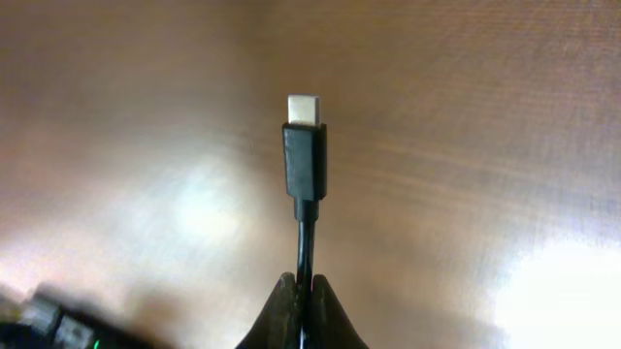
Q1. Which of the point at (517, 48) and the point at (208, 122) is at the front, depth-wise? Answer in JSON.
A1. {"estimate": "point at (517, 48)"}

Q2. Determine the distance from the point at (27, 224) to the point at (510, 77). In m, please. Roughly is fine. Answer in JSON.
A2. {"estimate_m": 0.62}

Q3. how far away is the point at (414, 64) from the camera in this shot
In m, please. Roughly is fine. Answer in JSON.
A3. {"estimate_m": 0.18}

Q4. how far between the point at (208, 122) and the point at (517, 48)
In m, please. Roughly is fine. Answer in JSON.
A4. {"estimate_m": 0.22}

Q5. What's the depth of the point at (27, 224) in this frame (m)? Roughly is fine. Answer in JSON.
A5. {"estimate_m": 0.47}

